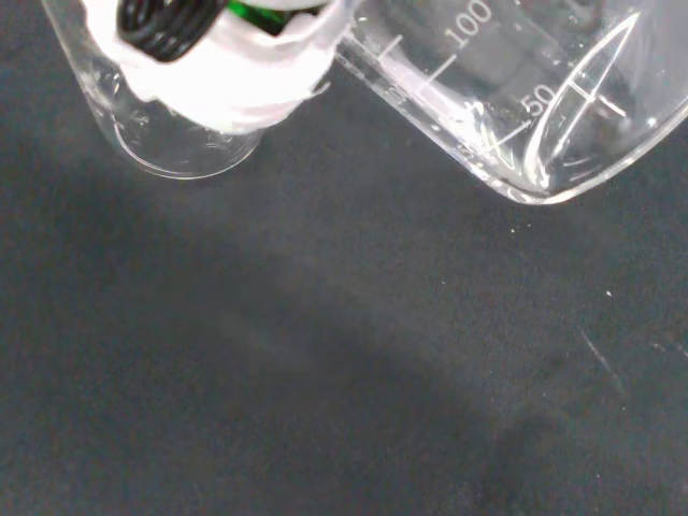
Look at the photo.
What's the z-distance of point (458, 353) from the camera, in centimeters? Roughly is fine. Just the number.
23

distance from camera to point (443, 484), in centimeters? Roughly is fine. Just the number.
21

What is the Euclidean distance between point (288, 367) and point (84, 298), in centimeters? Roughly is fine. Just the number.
7

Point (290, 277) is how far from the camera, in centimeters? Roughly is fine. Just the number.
23

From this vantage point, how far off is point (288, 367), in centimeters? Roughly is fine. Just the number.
22

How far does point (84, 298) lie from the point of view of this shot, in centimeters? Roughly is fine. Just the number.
22

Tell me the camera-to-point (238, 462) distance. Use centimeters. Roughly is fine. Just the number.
21

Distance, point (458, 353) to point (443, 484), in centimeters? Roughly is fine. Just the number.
4

